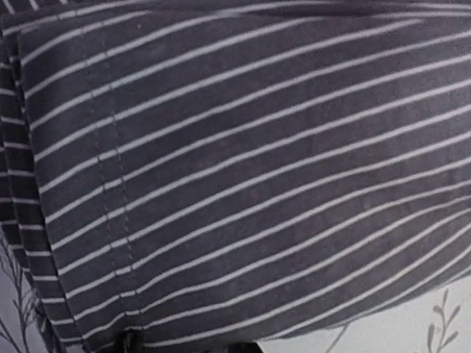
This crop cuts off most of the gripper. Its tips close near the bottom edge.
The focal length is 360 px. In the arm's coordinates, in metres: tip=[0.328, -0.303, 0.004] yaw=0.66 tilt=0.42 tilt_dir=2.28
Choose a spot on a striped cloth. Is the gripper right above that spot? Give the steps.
Striped cloth: pixel (219, 162)
Going straight down, the gripper lands at: (186, 344)
Offset right in the picture ≈ 0.008 m
Offset up in the picture ≈ 0.052 m
Picture right, in the arm's axes = (cos(yaw), sin(yaw)) = (cos(0.66), sin(0.66)) = (0.790, 0.613)
Picture up, in the arm's axes = (-sin(yaw), cos(yaw)) = (-0.613, 0.790)
Move = offset right · picture right + offset up · picture up = 0.008 · (0.790, 0.613) + 0.052 · (-0.613, 0.790) = (-0.026, 0.046) m
New position = tip + move = (0.328, -0.303) + (-0.026, 0.046) = (0.302, -0.257) m
Length of the move = √((-0.026)² + 0.046²) = 0.053 m
Lined up (within 0.02 m)? 0.053 ≥ 0.02, so no
